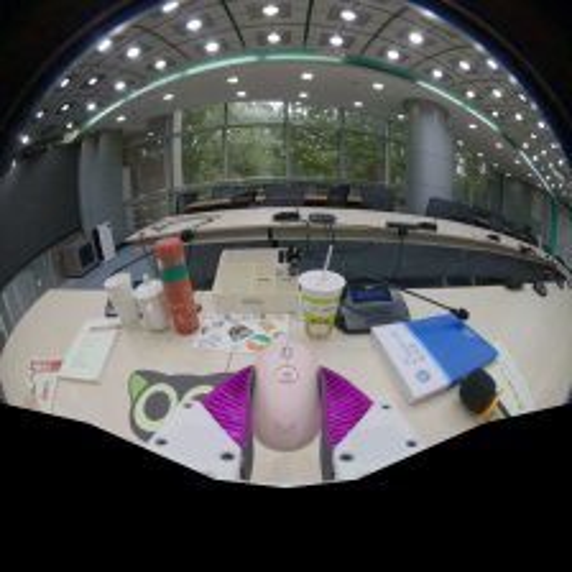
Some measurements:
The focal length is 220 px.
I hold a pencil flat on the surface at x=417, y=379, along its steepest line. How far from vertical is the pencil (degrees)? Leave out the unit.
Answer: 87
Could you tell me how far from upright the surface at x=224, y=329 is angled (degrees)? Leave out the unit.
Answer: 88
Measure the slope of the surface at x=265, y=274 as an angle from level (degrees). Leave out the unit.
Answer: 27
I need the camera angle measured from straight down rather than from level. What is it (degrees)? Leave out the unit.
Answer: 62
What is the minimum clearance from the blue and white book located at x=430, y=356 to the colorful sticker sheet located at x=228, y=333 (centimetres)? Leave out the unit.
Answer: 19
